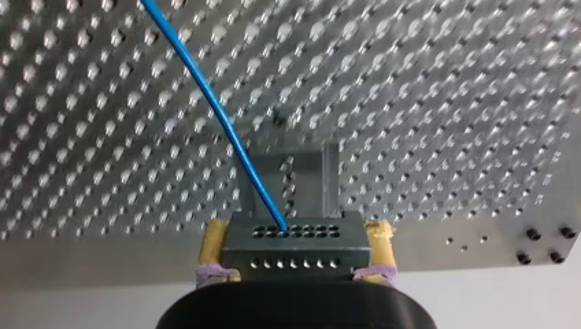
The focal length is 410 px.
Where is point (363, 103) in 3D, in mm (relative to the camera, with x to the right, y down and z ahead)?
(49, -49, 281)

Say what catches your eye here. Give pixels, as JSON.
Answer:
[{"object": "dark grey connector block", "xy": [295, 241]}, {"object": "blue cable", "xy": [206, 88]}, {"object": "grey U-shaped holder", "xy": [330, 180]}]

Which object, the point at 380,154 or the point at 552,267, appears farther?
the point at 552,267

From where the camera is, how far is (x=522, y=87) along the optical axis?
0.28m

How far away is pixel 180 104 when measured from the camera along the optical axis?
27.5 cm

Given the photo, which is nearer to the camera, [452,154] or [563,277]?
[452,154]

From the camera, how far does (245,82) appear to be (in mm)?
268

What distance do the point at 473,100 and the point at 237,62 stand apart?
0.533 feet

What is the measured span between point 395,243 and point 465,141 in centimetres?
10.6

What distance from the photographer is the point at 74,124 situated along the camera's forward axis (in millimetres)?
280

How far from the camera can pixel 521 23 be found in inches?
9.97

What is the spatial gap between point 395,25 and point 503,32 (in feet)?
0.22

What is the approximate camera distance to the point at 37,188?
0.31 metres

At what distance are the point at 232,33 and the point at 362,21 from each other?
79 millimetres

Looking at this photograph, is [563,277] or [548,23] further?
[563,277]

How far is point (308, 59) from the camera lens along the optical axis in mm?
261

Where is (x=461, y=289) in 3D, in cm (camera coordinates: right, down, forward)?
(16.1, 10.9, 39.6)

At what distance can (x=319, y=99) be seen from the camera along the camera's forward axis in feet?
0.91
